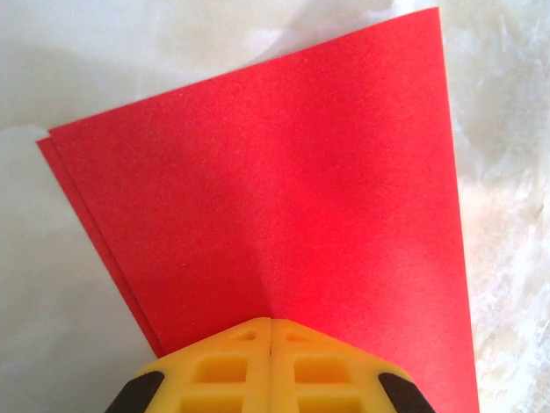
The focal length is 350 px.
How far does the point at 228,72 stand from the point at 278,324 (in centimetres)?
5.9

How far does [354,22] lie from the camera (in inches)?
3.42

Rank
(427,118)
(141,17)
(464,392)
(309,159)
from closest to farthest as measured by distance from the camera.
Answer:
(141,17) < (309,159) < (427,118) < (464,392)

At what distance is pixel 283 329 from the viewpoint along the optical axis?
3.26 inches

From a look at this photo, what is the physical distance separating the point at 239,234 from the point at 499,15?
0.123m

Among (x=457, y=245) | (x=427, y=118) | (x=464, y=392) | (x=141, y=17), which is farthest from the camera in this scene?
(x=464, y=392)

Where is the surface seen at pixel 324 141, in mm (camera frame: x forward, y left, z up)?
(87, -12, 16)

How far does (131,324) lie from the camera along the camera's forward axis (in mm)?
71

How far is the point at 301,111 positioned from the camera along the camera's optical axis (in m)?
0.082

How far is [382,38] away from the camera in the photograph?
0.092 metres

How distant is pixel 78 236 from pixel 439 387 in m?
0.162

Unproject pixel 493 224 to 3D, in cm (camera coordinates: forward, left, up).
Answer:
(15.8, -9.9, -0.8)

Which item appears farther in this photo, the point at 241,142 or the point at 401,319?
the point at 401,319

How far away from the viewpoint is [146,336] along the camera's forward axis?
74 millimetres

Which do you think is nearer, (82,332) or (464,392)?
(82,332)

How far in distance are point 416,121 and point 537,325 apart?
0.207 m

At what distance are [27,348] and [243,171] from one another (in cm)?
5.3

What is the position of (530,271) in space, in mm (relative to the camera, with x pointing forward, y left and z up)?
(198, -146, -37)

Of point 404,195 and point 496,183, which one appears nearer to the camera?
point 404,195

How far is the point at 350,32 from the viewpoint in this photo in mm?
87

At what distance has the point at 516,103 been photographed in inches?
5.69

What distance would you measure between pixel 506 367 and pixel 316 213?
20.4 centimetres

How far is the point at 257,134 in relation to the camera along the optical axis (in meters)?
0.077
